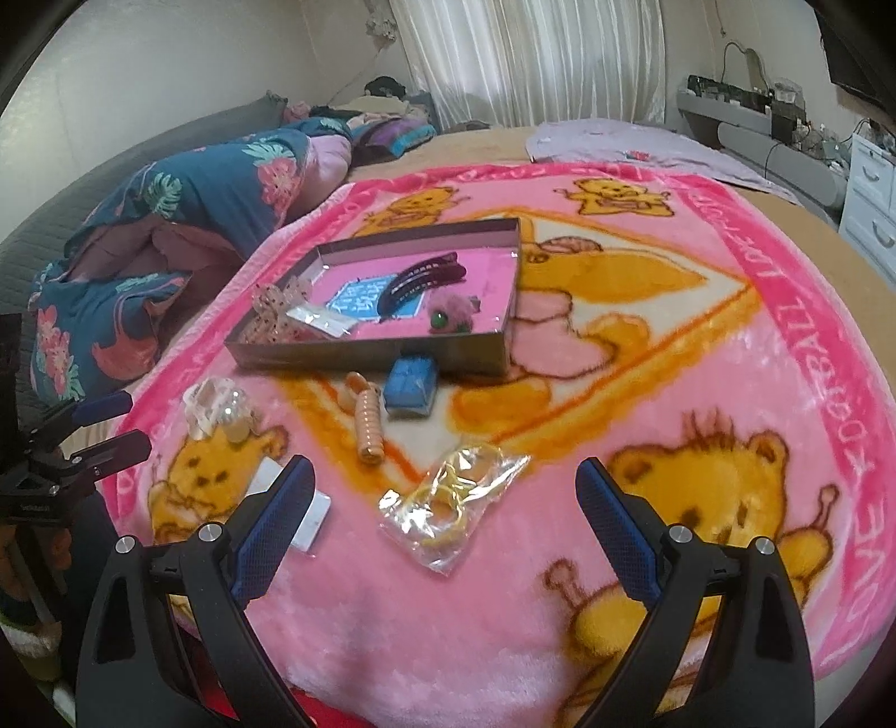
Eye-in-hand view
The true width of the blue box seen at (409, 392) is 0.038 meters.
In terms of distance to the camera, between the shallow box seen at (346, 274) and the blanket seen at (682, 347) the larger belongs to the shallow box.
